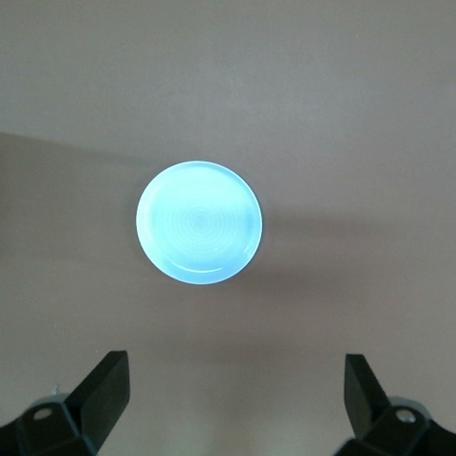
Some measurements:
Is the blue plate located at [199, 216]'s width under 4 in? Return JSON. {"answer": false}
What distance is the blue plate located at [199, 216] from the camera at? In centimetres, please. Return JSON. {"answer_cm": 55.6}
